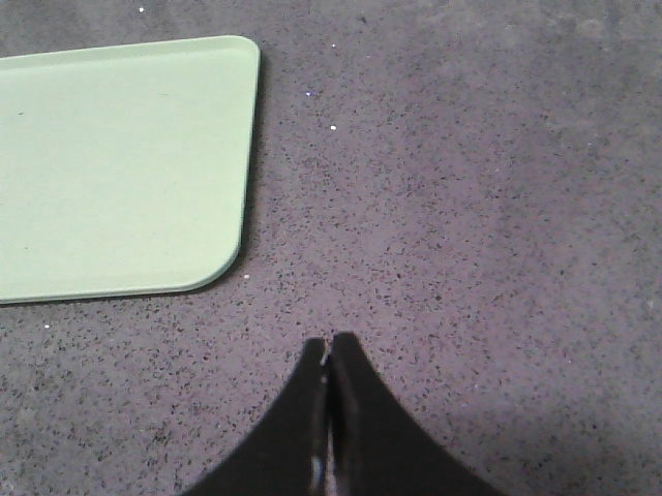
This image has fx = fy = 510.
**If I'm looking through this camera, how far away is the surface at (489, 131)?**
0.371 meters

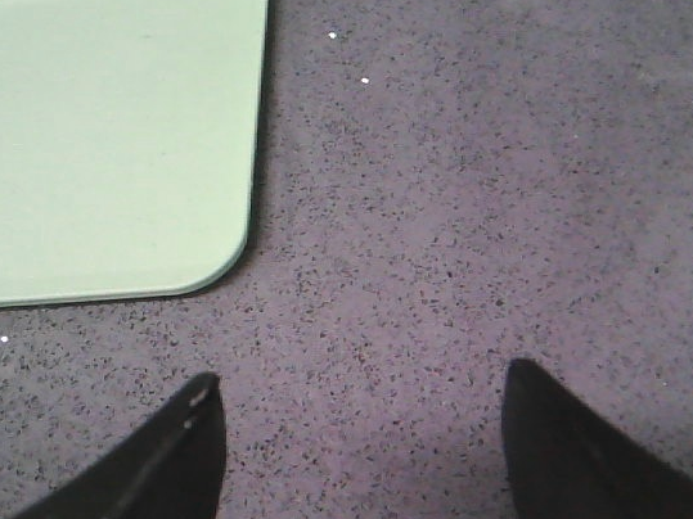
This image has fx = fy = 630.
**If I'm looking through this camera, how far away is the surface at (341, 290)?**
0.303 meters

